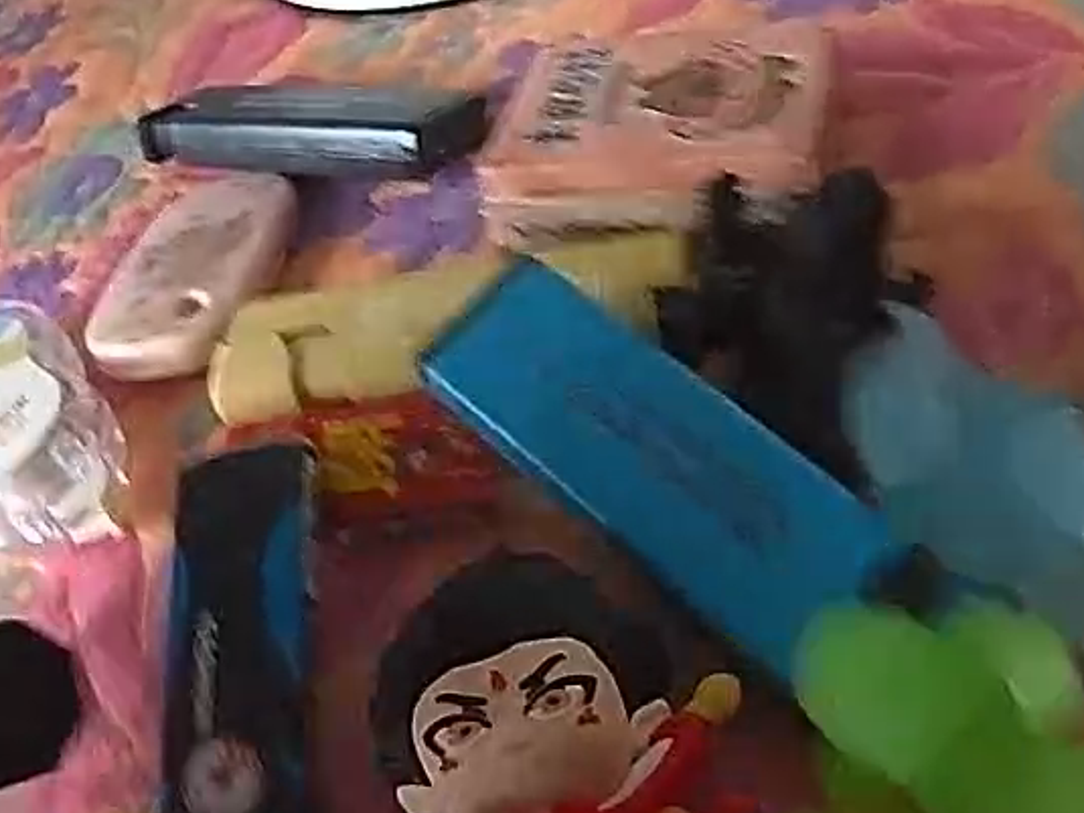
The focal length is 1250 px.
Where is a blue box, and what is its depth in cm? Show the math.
Pixel: (667, 473)
Edges: (605, 530), (718, 392)
Span in the image = √((718 − 605)² + (530 − 392)²) = 178 px
Physical span ≈ 2.3 cm
Distance from the camera = focal length × physical span / span in the image = 1250 × 2.3 / 178 = 16.2 cm
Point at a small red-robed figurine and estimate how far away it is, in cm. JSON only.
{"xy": [566, 799], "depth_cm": 12.7}
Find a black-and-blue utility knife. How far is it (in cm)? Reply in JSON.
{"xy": [240, 718], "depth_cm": 15.5}
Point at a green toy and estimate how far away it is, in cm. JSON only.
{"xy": [969, 759], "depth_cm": 11.9}
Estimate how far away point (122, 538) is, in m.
0.20
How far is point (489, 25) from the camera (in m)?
0.26
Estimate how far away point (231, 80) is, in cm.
28.4
